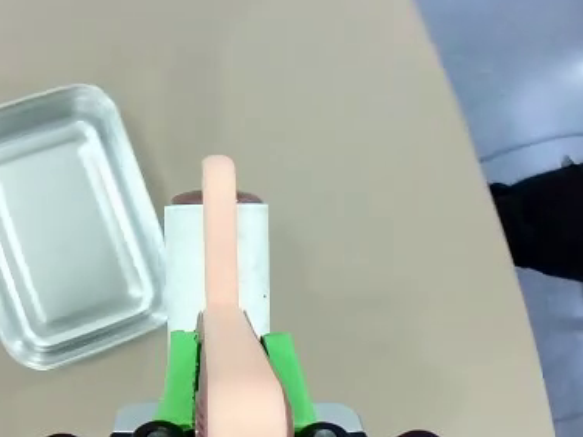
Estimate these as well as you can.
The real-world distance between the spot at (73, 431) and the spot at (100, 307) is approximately ten centimetres.
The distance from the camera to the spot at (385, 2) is fifty-five centimetres.
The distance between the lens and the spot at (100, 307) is forty-one centimetres.
